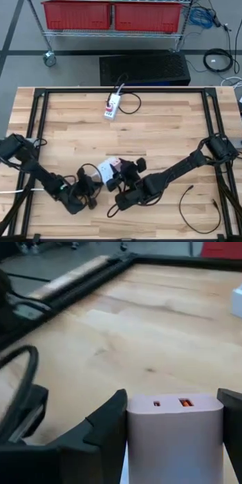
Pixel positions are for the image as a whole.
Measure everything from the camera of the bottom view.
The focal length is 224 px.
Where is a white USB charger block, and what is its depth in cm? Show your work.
Pixel: (176, 428)
Edges: (128, 438), (222, 438)
Apparent span = 222 − 128 = 94 px
Actual span ≈ 3.7 cm
Depth = focal length × actual span ÷ apparent span = 224 × 3.7 ÷ 94 = 8.8 cm
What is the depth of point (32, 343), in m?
0.400
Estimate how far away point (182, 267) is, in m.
0.533
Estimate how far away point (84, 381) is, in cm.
30.5
